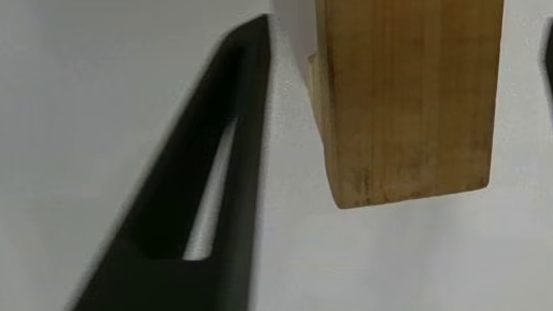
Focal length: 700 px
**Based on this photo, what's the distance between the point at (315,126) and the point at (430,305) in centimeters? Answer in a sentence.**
Going straight from the point at (315,126) to the point at (430,305) covers 8.1 centimetres.

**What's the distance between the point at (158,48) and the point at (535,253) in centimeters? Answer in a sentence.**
The distance separating the point at (158,48) and the point at (535,253) is roughly 14.0 centimetres.

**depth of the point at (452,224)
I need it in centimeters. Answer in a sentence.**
Measured from the camera, the point at (452,224) is 21.9 centimetres away.

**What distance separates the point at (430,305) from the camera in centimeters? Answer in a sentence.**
The point at (430,305) is at a depth of 23.6 centimetres.

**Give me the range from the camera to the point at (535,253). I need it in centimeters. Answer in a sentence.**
From where the picture was taken, the point at (535,253) is about 23.0 centimetres away.

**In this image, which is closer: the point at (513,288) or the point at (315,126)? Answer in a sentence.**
When the point at (513,288) and the point at (315,126) are compared by distance to the camera, the closer is the point at (315,126).

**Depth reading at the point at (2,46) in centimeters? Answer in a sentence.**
Seen from the camera, the point at (2,46) lies at a depth of 17.6 centimetres.

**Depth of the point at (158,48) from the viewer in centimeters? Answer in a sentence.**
Measured from the camera, the point at (158,48) is 18.0 centimetres away.

